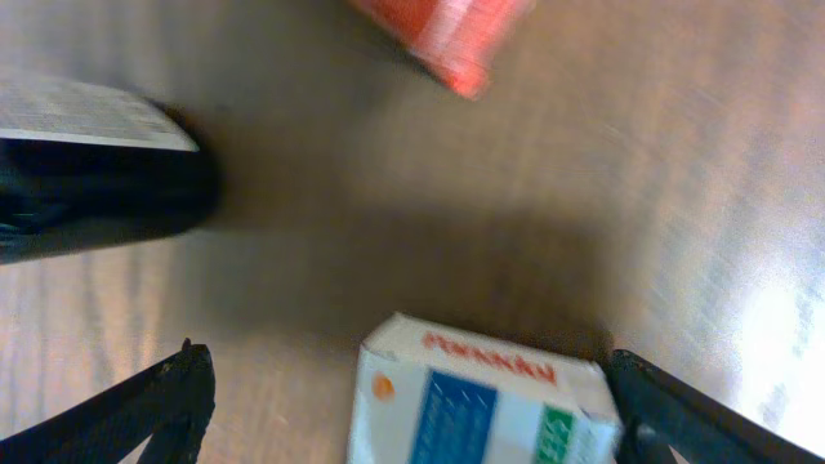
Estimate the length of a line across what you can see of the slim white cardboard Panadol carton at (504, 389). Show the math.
Actual size ~ 5.1 cm
Endpoints: (356, 389), (607, 389)
Size in pixels = 607 - 356 = 251 px
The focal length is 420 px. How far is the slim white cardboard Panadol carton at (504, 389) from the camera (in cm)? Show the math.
Distance from the camera = focal length * actual size / size in pixels = 420 * 5.1 / 251 = 8.5 cm
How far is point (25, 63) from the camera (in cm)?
15.5
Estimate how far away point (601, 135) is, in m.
0.093
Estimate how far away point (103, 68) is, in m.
0.142
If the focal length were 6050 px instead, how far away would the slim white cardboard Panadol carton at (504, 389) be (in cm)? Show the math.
Distance from the camera = focal length * actual size / size in pixels = 6050 * 5.1 / 251 = 122.9 cm
